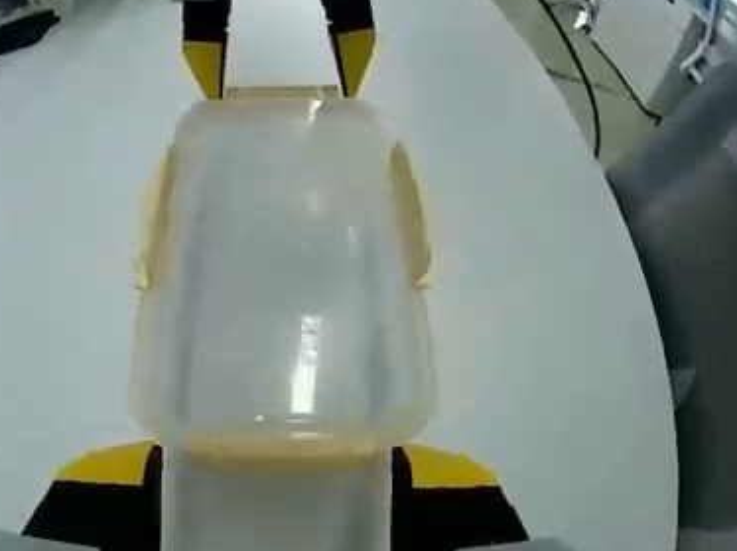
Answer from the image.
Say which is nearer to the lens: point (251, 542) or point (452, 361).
point (251, 542)

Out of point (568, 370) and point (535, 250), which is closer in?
point (568, 370)

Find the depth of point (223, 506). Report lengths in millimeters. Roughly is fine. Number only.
166

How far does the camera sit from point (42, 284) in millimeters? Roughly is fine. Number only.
199

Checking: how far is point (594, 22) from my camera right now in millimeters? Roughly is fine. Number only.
2481

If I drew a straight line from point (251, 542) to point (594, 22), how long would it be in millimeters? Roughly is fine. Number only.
3643

